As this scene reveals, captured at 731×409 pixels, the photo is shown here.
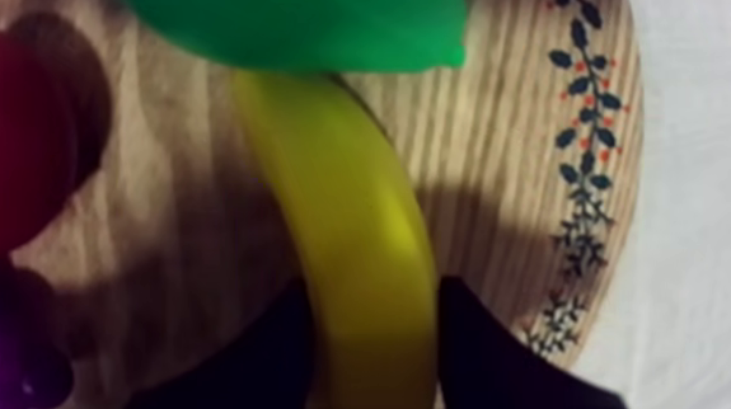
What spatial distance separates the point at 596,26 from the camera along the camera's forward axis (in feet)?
0.40

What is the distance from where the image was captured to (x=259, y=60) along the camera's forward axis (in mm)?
92

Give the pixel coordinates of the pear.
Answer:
[298, 10]

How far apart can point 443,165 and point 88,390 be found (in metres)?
0.12

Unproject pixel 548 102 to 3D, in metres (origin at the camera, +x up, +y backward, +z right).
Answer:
(0.028, -0.126, 0.049)

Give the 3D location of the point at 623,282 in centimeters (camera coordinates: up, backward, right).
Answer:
(-2.9, -16.3, 9.5)

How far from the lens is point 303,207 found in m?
0.11

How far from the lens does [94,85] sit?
10.7 centimetres

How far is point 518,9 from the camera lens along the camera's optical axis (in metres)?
0.12

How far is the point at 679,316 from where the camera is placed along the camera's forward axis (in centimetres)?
17.8

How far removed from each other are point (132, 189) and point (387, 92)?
70 mm

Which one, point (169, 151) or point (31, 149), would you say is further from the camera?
point (169, 151)

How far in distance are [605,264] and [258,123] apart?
0.11 m

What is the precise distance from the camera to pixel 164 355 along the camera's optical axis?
0.13m

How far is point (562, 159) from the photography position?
131mm

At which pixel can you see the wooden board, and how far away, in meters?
(493, 155), 0.129 meters

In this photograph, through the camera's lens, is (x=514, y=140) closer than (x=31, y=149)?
No

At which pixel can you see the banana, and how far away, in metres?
(351, 206), 0.107 metres

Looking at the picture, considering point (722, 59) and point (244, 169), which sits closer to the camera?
point (244, 169)

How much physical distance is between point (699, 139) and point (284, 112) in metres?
0.15
